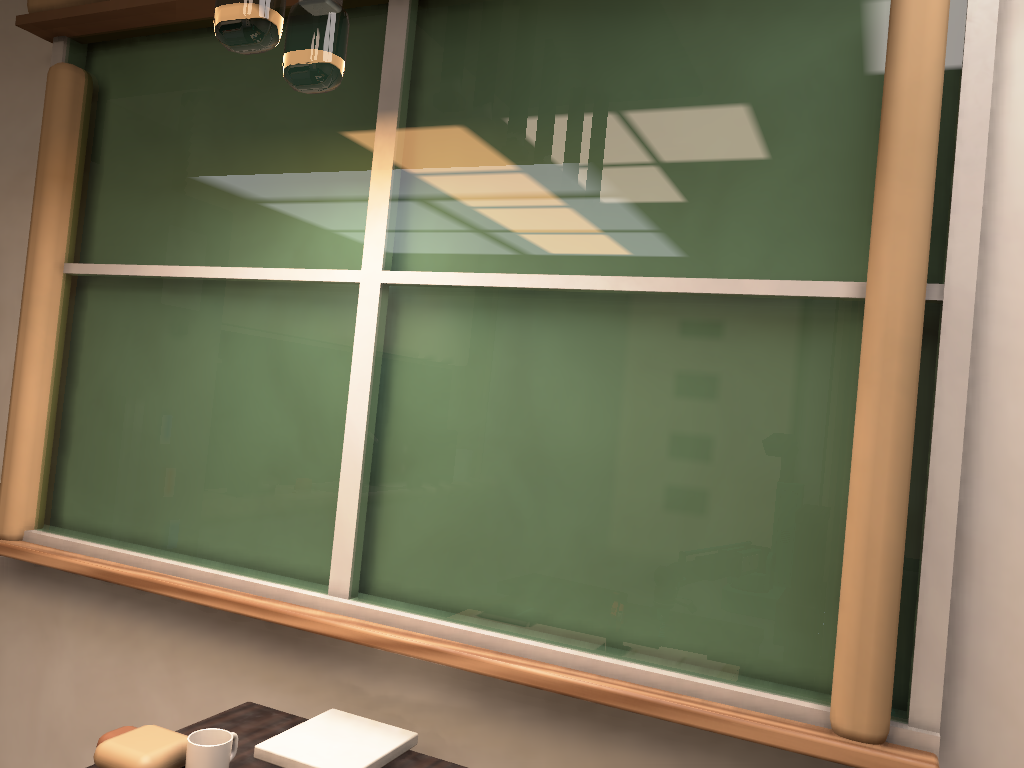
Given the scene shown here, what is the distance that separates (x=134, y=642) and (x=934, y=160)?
234.3cm

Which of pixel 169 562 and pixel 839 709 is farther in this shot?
pixel 169 562

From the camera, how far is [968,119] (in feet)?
4.931

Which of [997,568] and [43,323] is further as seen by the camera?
[43,323]

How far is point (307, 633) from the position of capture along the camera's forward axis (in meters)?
2.128

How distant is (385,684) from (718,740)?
2.638ft

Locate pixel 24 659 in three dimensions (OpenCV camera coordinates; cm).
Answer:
(-150.6, 85.1, 255.2)

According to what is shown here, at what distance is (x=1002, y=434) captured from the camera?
1526 millimetres

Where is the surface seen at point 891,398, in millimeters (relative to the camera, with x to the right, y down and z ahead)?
(675, 26, 1470)

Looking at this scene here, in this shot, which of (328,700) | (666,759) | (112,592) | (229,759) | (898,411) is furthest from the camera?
(112,592)

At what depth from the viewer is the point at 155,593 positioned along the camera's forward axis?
2127mm

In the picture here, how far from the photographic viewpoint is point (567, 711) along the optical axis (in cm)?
183.1

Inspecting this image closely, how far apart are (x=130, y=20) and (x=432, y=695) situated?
2045 mm

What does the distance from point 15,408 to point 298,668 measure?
1157 mm

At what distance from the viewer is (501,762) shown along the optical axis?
188.7 centimetres

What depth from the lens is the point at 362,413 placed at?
6.590 feet

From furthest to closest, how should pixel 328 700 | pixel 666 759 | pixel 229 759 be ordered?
pixel 328 700, pixel 666 759, pixel 229 759

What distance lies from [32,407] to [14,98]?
1097 mm

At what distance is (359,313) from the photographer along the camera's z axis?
6.665ft

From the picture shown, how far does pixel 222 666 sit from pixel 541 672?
3.349ft

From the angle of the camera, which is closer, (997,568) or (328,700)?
(997,568)

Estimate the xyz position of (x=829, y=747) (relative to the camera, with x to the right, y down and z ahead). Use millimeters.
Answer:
(559, 640, 1456)

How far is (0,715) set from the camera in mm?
2579
